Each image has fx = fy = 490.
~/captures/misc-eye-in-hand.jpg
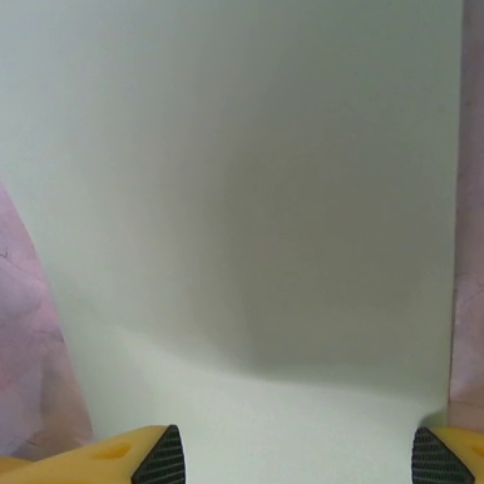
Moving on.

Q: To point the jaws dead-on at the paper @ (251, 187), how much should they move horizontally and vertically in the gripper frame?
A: Left: 0.009m, up: 0.047m.
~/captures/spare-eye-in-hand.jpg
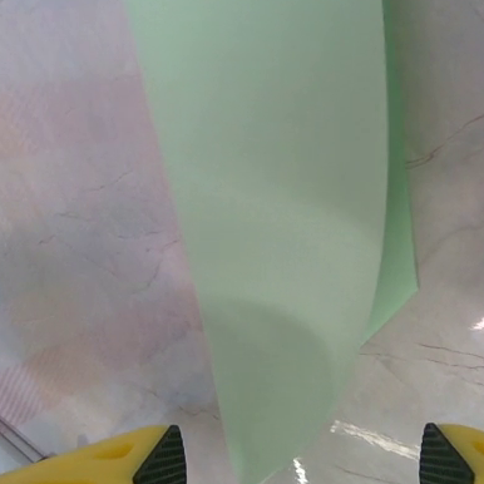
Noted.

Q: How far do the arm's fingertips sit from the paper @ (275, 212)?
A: 0.078m.
